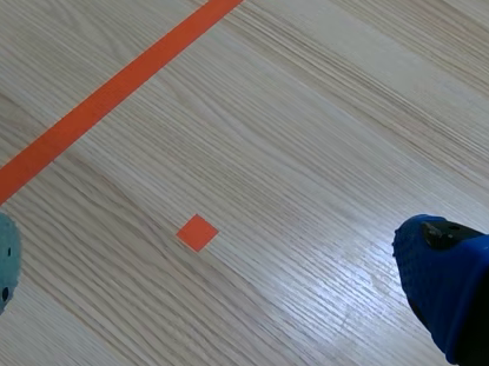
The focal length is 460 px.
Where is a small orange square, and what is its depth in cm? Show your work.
Location: (199, 232)
Edges: (186, 243), (207, 222)
Apparent size = √((207 − 186)² + (243 − 222)²) = 30 px
Actual size ≈ 1.9 cm
Depth = focal length × actual size ÷ apparent size = 460 × 1.9 ÷ 30 = 29.1 cm
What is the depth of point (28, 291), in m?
0.269
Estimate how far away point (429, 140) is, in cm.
35.3
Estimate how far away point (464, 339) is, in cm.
9.2
